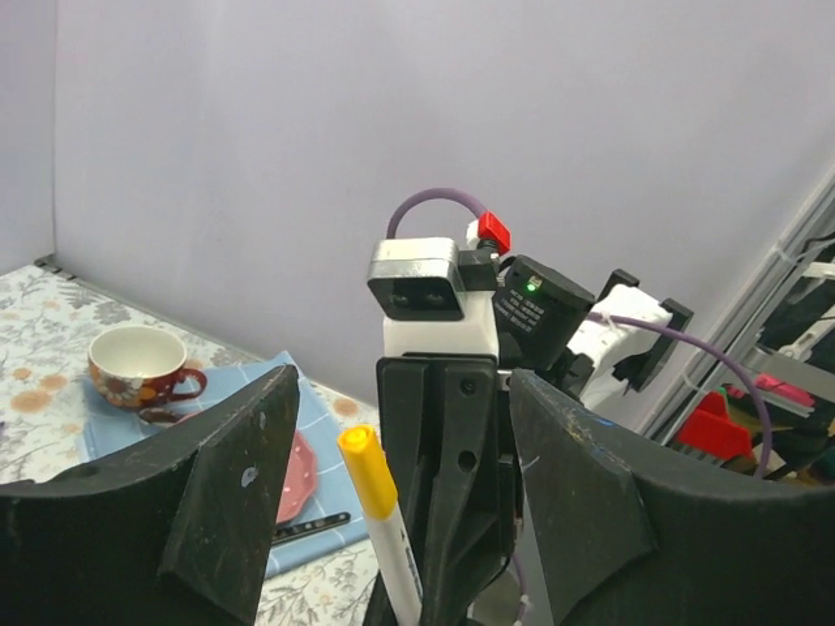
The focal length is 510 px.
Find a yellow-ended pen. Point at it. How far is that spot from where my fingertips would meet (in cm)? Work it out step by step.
Where the fingertips would meet: at (402, 379), depth: about 14.9 cm
Yellow-ended pen: at (360, 449), depth: about 15.7 cm
Ahead = object depth - fingertip depth = 15.7 - 14.9 = 0.8 cm
Right of the fingertips: about -1.3 cm
Down from the fingertips: about 2.2 cm
Straight-line distance = sqrt(ahead^2 + right^2 + down^2) = sqrt(0.8^2 + (-1.3)^2 + 2.2^2) = 2.7 cm
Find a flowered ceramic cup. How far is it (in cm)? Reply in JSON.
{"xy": [137, 361], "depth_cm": 67.3}
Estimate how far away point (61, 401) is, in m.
0.638
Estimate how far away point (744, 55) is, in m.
0.575
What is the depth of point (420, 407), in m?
0.240
